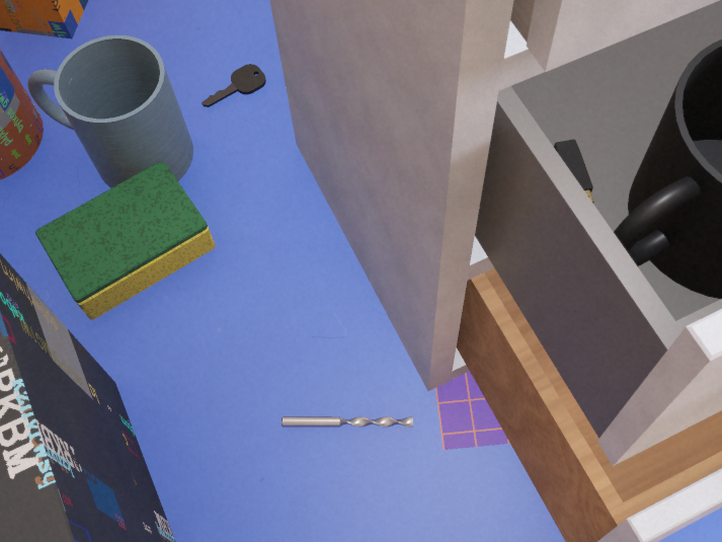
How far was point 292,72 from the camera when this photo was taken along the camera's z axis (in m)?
0.537

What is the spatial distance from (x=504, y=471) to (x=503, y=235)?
20.7 cm

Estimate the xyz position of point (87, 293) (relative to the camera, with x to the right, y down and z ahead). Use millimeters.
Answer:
(-176, 14, 554)

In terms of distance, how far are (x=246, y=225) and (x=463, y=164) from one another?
315 mm

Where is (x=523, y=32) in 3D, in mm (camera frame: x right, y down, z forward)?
(53, -77, 277)

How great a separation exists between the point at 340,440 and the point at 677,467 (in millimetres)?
203

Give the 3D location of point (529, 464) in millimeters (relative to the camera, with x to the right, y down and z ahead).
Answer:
(97, 112, 496)

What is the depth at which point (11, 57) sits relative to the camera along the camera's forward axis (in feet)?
2.260

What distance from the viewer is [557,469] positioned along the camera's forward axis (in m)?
0.446

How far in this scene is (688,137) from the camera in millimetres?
336

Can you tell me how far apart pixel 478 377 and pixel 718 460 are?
157mm

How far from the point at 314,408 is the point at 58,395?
0.198m

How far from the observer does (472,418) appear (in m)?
0.542

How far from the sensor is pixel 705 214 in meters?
0.346

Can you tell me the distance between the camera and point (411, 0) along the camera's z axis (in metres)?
0.283

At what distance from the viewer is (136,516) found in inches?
17.13

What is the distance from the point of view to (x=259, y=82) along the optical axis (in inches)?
26.13

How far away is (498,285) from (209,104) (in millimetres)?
265
